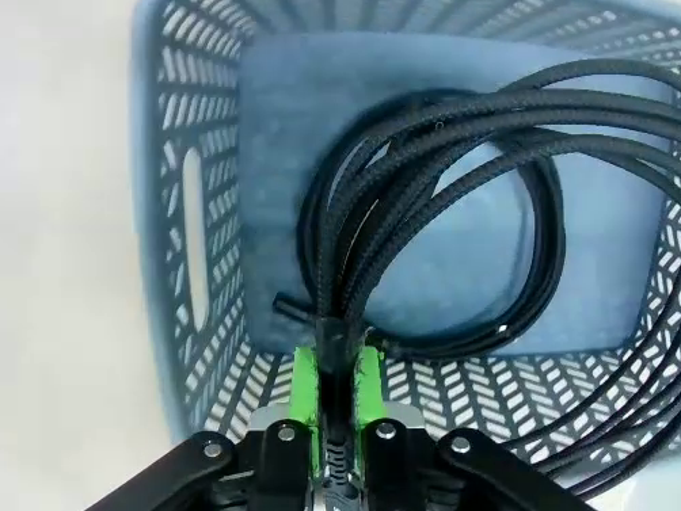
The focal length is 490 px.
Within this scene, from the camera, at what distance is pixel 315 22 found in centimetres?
22.7

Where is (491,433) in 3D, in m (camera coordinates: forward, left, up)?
(0.248, -0.082, -0.097)

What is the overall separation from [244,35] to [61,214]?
17.2cm

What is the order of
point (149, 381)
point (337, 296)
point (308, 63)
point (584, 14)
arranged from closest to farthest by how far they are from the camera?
1. point (337, 296)
2. point (584, 14)
3. point (308, 63)
4. point (149, 381)

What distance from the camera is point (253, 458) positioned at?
9.6cm

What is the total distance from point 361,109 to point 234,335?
0.151 m

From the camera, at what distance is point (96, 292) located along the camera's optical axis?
312 mm

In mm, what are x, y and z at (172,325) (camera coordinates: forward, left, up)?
(190, 68, -29)

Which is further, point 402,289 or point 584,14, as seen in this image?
point 402,289

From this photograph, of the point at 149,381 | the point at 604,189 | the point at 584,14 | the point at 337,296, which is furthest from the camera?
the point at 149,381

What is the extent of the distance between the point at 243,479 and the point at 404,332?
0.232 m

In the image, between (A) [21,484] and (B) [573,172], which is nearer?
(B) [573,172]

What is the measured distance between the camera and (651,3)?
0.141 metres

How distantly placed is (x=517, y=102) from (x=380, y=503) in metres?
0.095

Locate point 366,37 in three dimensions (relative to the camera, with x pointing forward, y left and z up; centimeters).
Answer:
(25.4, -1.5, 12.1)

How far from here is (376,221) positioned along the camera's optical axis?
0.128 metres

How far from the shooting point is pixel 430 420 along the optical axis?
0.259 meters

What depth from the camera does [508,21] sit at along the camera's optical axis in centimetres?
19.7

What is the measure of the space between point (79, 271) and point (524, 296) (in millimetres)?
299

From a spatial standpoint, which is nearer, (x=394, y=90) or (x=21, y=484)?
(x=394, y=90)

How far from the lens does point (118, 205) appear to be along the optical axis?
0.292 m

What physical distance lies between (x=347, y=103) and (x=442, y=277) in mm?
121

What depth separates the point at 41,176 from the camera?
285mm
